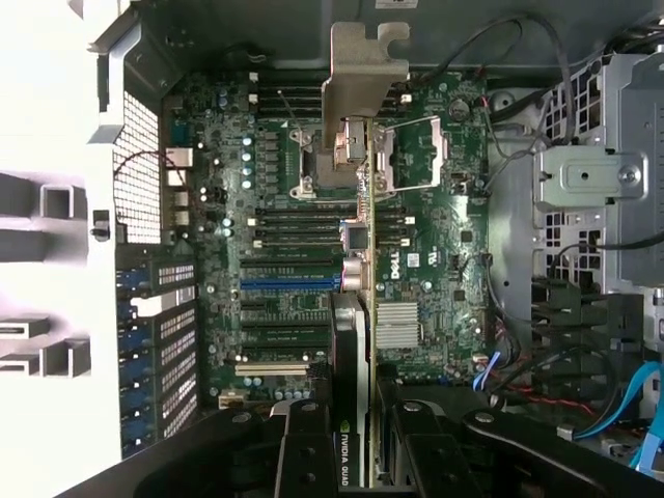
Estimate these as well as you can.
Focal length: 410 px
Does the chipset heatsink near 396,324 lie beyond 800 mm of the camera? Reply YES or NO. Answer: NO
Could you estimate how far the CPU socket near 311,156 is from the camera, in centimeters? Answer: Around 39.5 cm.
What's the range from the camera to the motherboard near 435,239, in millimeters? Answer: Depth: 401 mm.
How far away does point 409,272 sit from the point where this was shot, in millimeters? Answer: Depth: 401 mm.
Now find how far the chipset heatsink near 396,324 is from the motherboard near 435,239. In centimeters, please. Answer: About 9.1 cm, straight-line.
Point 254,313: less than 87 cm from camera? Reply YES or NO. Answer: YES
